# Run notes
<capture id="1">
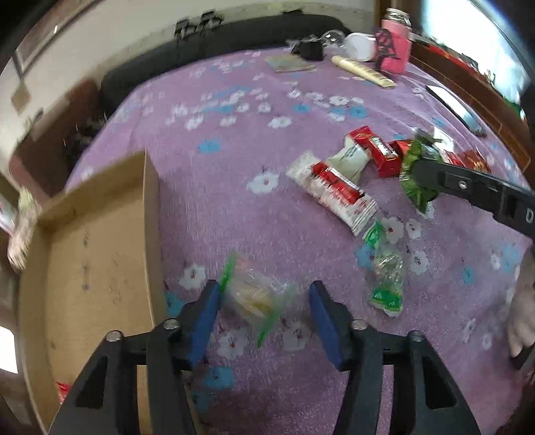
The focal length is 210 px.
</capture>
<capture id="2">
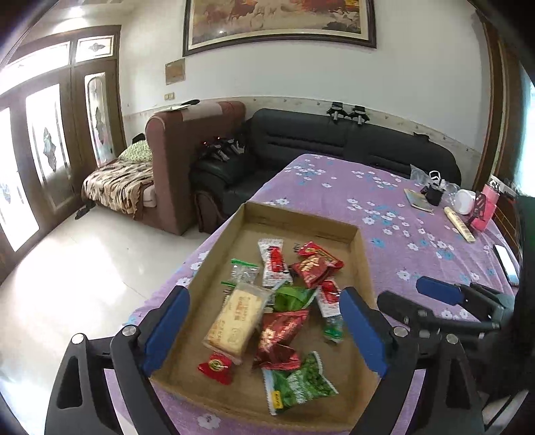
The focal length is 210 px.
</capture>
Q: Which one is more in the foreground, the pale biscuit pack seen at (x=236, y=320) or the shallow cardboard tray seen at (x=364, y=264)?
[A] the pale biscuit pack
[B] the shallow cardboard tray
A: A
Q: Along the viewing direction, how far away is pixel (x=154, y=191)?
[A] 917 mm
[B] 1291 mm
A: B
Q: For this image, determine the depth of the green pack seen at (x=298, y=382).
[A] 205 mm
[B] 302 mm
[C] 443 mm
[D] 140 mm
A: D
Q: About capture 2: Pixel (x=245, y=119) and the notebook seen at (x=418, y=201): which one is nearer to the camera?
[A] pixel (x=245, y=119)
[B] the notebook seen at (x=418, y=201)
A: B
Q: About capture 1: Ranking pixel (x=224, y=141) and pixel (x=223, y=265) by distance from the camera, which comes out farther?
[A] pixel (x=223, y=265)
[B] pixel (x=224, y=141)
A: B
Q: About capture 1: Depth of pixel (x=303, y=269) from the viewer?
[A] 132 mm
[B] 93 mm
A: A
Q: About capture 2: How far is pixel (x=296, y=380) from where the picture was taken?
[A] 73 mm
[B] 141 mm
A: B
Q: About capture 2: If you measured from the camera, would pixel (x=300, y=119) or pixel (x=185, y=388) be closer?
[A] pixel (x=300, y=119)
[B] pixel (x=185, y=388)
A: B
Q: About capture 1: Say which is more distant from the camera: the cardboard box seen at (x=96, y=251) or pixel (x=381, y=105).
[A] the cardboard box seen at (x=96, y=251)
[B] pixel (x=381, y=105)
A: B
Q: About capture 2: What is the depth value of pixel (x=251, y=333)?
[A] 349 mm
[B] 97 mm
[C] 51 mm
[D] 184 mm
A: D
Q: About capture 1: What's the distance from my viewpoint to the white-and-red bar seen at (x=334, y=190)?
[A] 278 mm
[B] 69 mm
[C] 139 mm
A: C
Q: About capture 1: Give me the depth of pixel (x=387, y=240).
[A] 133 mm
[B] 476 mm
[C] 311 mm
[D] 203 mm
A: A
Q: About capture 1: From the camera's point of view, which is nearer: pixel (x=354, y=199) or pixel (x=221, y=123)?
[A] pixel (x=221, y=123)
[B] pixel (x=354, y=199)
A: B
